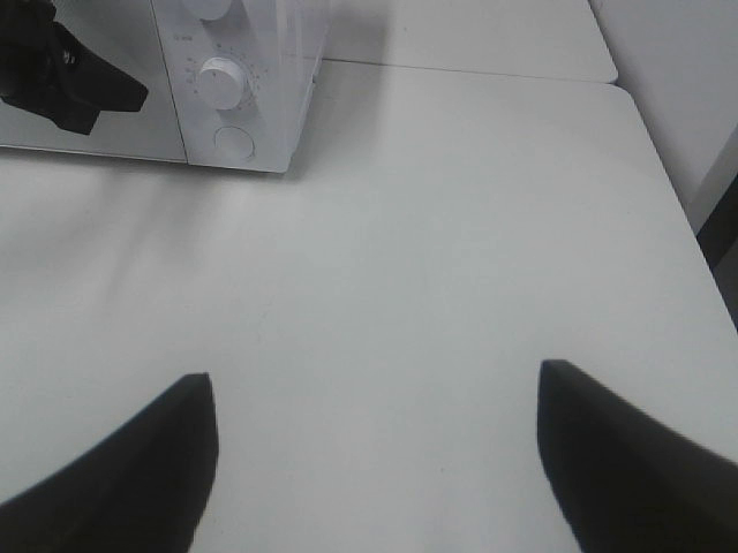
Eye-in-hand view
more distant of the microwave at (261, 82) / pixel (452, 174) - Pixel (452, 174).
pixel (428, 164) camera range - 23 in.
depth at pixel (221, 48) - 18 in.
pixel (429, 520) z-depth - 14 in.
